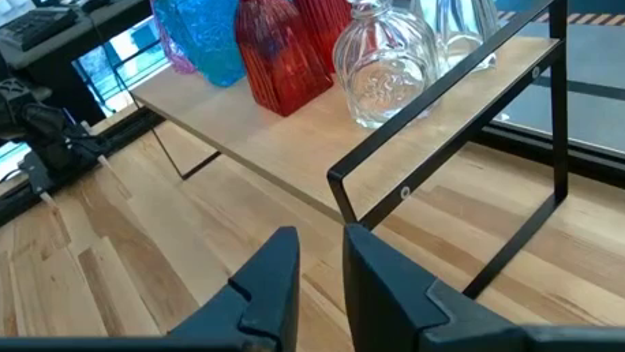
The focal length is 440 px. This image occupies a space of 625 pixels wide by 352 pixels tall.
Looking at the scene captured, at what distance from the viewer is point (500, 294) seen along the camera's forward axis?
34.5 centimetres

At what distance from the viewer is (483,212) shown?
41.1 cm

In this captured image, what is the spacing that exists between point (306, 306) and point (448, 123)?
20.4cm

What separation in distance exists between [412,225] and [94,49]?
102.1 centimetres

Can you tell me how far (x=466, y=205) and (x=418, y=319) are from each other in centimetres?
38.1

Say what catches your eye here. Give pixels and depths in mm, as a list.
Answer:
- shelf (240, 146): 334 mm

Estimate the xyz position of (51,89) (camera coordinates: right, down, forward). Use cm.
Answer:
(-63.5, -21.1, 101.7)

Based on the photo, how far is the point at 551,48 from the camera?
30.4 cm

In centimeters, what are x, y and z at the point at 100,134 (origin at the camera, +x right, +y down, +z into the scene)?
(-40.0, -7.8, 80.0)

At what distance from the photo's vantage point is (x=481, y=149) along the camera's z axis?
1.563 ft

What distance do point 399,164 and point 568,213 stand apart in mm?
206

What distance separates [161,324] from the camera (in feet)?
1.38

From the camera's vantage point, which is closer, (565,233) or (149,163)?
(565,233)

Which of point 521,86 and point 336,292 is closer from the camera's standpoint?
point 521,86

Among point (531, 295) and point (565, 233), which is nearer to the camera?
point (531, 295)

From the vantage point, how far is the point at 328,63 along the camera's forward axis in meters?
0.36

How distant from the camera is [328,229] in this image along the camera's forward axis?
1.486ft

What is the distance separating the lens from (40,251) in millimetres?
584
